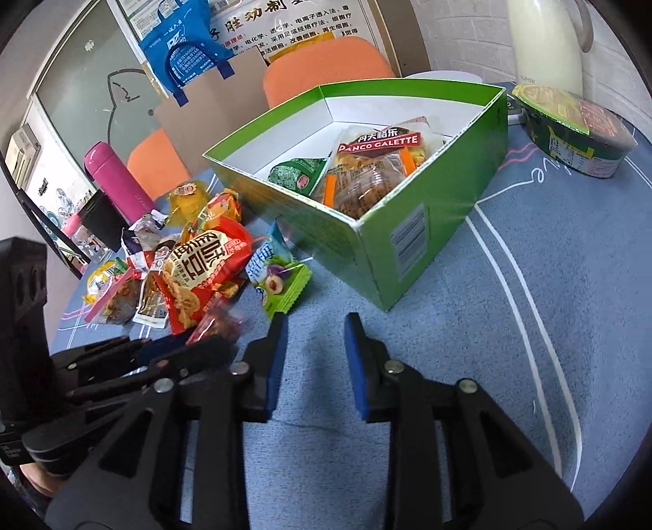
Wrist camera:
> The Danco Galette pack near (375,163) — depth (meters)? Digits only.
0.147
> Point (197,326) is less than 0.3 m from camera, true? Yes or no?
Yes
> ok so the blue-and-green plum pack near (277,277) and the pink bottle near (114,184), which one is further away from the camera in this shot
pink bottle
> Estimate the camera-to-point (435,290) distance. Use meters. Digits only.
0.130
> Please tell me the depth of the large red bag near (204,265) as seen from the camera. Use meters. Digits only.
0.171
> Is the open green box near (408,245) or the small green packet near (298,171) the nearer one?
open green box
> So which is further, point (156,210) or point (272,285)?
point (156,210)
